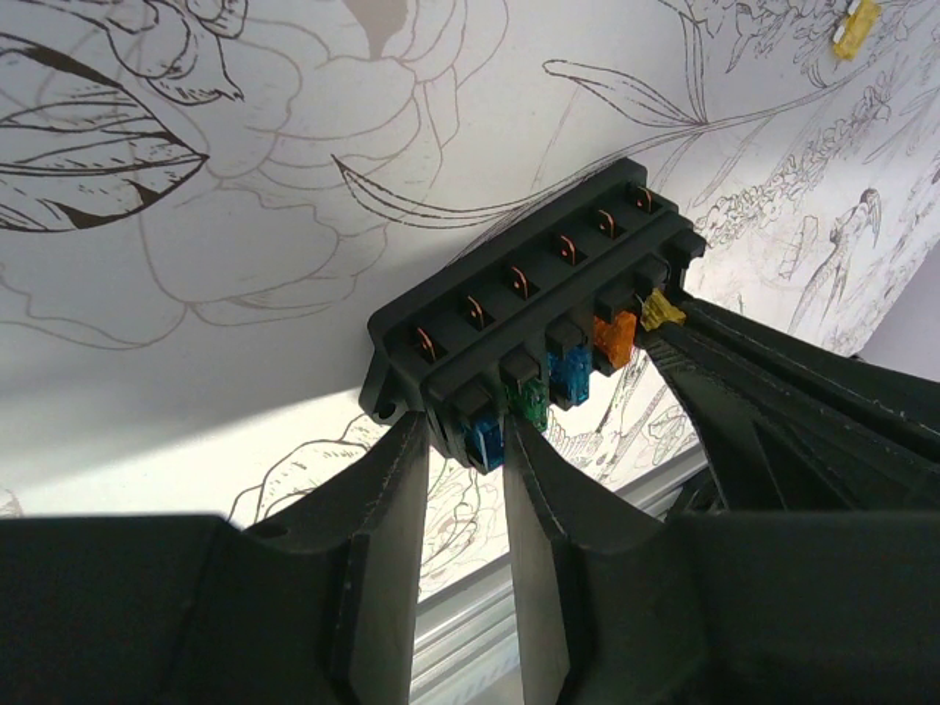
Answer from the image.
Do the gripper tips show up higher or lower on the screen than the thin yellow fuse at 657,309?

The gripper tips are lower in the camera image.

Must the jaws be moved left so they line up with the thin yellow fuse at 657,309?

no

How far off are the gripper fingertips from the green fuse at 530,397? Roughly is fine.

The gap is 2 cm.

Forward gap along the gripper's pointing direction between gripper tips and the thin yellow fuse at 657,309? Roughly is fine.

3 cm along the approach axis.

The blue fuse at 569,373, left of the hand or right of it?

Looks like right.

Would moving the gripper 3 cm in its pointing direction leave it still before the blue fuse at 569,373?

no

